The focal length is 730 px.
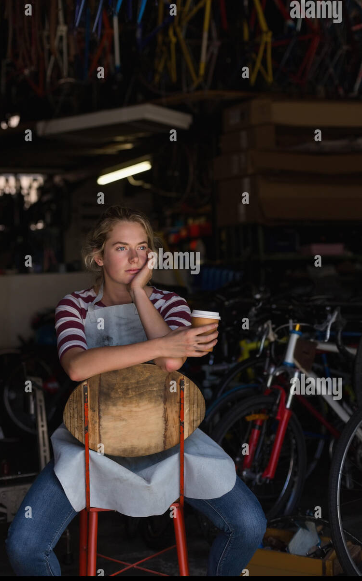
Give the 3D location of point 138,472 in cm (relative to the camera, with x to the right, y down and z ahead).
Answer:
(-13, 57, 228)

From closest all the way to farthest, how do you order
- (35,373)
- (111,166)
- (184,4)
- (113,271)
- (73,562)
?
(113,271) → (73,562) → (35,373) → (184,4) → (111,166)

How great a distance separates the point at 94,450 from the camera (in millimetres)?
2240

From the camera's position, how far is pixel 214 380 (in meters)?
4.56

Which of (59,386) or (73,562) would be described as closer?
(73,562)

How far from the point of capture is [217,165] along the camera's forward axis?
21.5ft

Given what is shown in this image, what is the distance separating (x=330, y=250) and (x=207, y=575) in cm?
467

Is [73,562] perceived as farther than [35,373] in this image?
No

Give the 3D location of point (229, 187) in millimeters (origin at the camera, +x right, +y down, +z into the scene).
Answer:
(424, -908, 6442)

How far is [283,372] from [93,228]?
1337mm

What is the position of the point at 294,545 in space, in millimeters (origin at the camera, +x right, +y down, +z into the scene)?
(473, 1064, 3061)

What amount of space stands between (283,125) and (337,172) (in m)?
0.63

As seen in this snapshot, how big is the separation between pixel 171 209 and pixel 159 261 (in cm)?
645

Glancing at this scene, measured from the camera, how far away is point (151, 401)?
7.42 feet

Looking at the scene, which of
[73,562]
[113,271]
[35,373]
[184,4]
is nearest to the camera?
[113,271]

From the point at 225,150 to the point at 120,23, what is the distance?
69.0 inches

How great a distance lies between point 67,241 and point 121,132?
454 centimetres

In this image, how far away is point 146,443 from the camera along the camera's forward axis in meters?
2.27

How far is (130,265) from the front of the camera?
2504 millimetres

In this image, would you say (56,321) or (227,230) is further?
(227,230)

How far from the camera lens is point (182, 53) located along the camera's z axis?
7.15 meters

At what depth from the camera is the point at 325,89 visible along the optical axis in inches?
289

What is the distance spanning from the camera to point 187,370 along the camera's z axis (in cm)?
374
